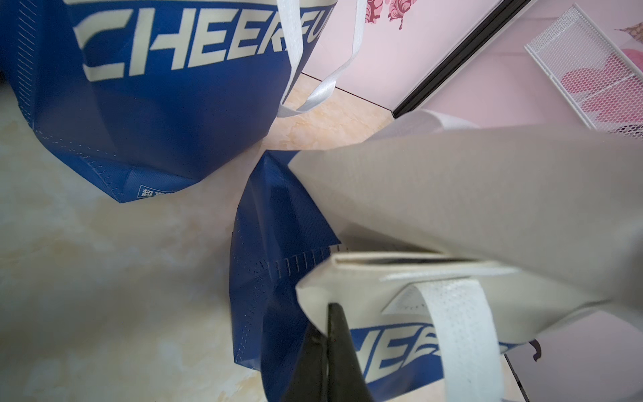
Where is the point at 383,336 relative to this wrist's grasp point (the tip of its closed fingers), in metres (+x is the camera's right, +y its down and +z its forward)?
(0.027, 0.011, 0.007)

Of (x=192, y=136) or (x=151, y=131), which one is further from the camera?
(x=192, y=136)

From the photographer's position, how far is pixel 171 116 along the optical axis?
0.460 feet

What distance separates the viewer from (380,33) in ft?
1.628

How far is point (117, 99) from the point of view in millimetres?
109

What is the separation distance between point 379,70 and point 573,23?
1.177 feet

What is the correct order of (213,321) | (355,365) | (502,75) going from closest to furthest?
(355,365)
(213,321)
(502,75)

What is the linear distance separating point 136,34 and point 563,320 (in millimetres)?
222

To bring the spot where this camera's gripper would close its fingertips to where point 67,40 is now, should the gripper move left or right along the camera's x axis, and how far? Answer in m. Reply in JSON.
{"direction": "left", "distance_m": 0.095}

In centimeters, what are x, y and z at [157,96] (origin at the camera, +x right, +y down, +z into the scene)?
(-9.1, -5.0, 12.3)

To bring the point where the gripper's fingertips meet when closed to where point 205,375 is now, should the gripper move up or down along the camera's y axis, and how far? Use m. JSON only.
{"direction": "down", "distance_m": 0.086}

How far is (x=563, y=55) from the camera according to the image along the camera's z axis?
1.397ft

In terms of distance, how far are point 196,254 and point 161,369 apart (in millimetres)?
83

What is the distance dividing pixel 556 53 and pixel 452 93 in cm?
19.9

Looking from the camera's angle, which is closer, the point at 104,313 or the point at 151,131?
the point at 151,131

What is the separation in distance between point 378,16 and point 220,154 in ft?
1.454

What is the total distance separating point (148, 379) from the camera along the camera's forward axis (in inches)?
6.41

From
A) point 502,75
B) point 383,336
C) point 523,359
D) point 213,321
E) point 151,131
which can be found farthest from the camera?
point 502,75

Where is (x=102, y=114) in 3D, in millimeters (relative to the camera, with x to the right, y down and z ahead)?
(-111, -37, 113)

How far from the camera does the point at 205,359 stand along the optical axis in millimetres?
185

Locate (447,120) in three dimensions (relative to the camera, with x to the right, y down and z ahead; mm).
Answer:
(39, -22, 71)

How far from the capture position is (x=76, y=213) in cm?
18.1

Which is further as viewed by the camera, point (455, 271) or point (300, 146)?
point (300, 146)

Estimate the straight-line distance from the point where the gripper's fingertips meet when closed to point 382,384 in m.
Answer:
0.063

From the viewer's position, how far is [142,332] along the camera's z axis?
172mm

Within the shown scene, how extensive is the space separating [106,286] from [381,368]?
20.4cm

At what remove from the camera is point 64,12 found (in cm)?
7.6
